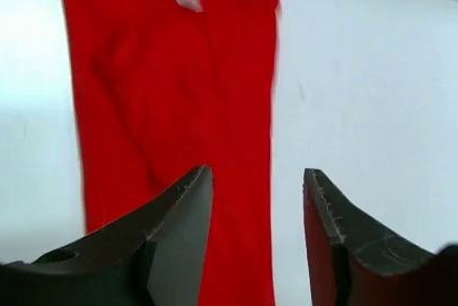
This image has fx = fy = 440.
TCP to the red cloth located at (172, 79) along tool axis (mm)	231
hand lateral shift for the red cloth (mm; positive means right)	-95
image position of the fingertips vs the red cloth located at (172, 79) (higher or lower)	lower
